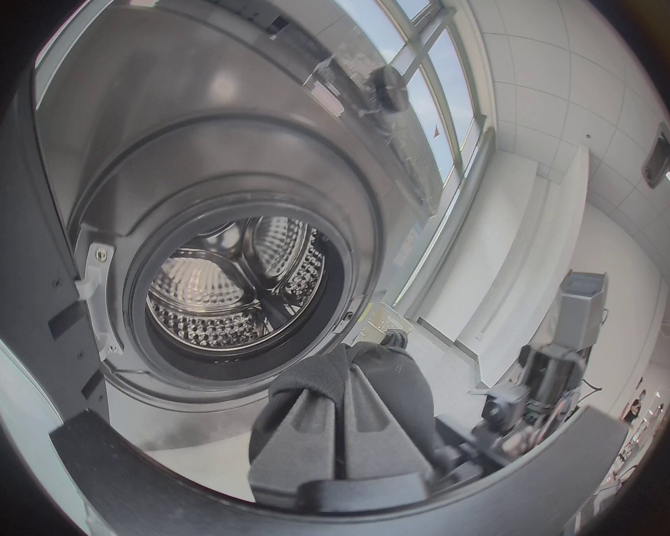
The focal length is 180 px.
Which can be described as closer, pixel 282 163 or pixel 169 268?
pixel 282 163

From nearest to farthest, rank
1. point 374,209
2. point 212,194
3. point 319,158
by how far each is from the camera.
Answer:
point 212,194
point 319,158
point 374,209

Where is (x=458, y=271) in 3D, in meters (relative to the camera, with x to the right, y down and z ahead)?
(1.517, 0.043, 1.975)

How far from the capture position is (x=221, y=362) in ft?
0.910

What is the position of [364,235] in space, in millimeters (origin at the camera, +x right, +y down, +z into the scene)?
(47, -50, 279)

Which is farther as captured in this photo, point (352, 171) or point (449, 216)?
point (449, 216)

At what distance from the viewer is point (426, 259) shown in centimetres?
196.6

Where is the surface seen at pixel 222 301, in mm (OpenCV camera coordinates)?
(-333, 99, 481)

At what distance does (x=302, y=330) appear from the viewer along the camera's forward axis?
0.366m

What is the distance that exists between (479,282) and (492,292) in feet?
0.795

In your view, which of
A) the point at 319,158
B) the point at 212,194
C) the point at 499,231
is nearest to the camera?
the point at 212,194

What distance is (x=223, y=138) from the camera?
10.7cm

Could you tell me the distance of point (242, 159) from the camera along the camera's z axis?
12.7 cm

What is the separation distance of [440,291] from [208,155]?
246.9cm

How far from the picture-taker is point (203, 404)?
0.221 meters

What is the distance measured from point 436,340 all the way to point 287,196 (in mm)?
2486

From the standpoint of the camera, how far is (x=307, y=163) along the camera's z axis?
165mm

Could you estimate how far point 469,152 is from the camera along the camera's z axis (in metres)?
1.578

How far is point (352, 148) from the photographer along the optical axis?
0.584ft

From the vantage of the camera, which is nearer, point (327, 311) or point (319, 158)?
point (319, 158)

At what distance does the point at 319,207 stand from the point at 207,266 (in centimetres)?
39.0

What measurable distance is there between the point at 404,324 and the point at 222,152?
105.9cm

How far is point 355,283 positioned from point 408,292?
1.941m
